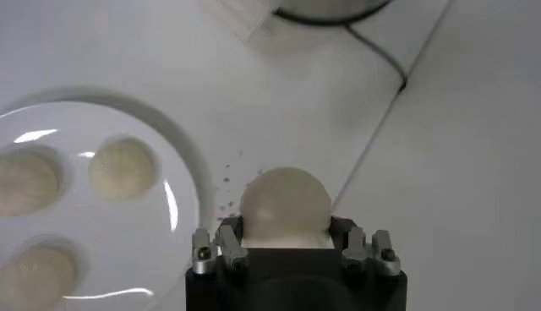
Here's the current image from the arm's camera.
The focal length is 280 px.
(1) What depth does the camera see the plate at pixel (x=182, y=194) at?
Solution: approx. 0.428 m
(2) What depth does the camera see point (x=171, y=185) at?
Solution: approx. 0.423 m
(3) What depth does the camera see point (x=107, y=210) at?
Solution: approx. 0.412 m
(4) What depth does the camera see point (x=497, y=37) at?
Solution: approx. 0.597 m
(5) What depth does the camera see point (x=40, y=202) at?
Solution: approx. 0.387 m
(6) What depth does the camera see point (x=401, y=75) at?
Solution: approx. 0.541 m
